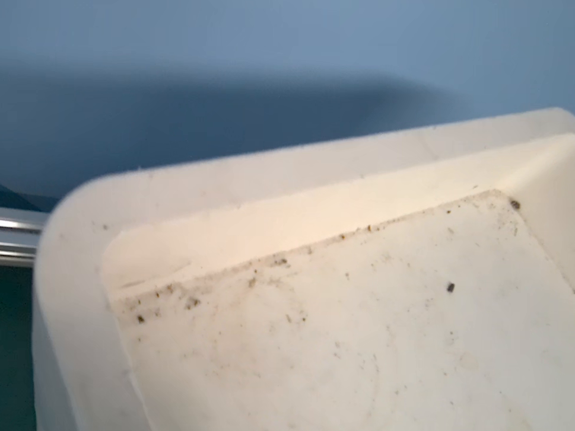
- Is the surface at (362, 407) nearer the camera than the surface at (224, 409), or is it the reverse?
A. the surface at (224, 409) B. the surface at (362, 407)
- A
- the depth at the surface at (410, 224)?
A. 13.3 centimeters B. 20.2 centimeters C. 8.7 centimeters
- B
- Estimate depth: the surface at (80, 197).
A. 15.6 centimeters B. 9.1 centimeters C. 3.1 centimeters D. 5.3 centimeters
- B
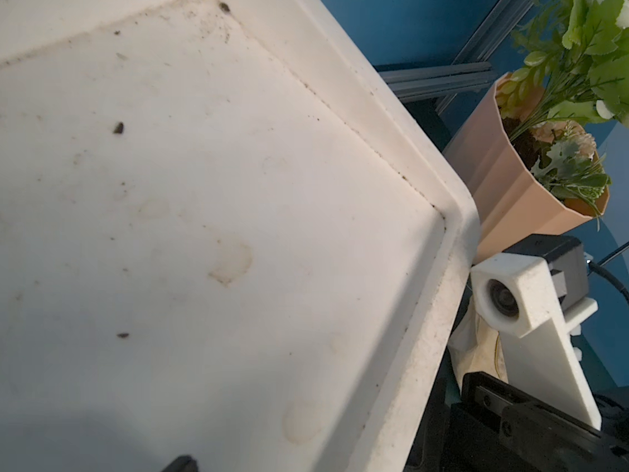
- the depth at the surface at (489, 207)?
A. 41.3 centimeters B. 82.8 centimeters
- A
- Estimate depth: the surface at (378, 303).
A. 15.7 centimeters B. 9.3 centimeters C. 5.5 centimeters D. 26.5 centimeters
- A
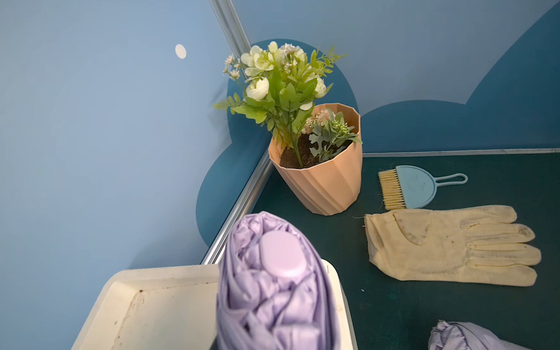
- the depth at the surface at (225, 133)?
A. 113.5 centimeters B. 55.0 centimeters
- B
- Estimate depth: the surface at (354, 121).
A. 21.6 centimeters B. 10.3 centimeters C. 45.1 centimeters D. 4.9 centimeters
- C
